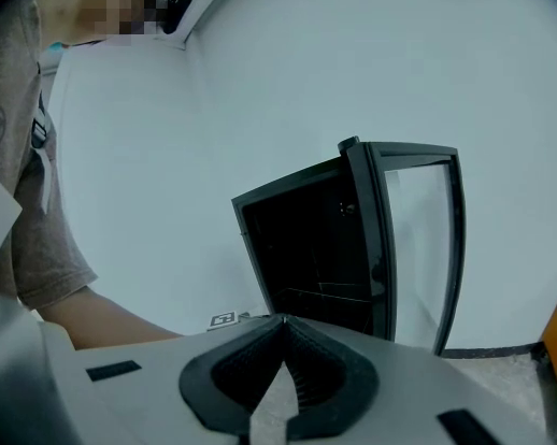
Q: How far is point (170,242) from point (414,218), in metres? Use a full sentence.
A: Measured point to point, point (170,242) and point (414,218) are 1.176 metres apart.
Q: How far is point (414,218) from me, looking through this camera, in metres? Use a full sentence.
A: The distance from the camera to point (414,218) is 0.489 metres.
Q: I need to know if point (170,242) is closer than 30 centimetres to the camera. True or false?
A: False.
